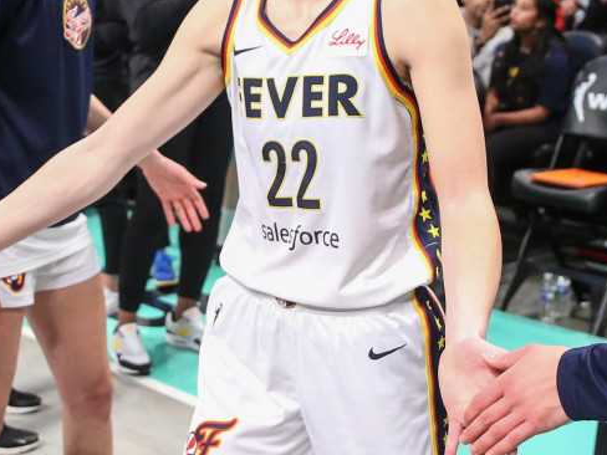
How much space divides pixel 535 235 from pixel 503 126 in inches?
29.9

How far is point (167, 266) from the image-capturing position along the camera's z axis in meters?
5.88

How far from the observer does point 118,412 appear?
4.44 metres

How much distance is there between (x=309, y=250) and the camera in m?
2.08

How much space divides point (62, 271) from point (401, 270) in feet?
3.66

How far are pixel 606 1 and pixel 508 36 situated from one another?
0.87m

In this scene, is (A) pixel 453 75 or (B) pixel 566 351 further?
(A) pixel 453 75

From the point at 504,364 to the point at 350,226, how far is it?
0.49 m

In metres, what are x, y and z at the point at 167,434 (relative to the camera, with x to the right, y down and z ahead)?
(-0.46, 0.70, 4.24)

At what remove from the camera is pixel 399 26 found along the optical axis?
2.01 m

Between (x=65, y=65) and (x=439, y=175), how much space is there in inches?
51.3

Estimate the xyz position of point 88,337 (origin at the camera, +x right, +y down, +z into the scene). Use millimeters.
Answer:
(-512, 262, 2979)

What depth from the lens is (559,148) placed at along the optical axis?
5946 millimetres

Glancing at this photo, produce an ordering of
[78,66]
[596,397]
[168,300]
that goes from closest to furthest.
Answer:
[596,397] → [78,66] → [168,300]

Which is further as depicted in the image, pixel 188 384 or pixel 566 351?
pixel 188 384

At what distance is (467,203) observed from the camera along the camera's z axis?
78.1 inches

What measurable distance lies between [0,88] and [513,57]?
3844 mm

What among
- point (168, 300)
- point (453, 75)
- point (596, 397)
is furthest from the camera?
point (168, 300)

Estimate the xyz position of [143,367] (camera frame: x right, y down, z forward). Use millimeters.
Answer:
(-611, 534, 4784)

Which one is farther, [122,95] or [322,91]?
[122,95]

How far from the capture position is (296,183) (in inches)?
81.6

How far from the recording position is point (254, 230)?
7.09 ft

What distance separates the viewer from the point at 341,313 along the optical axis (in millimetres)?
2065
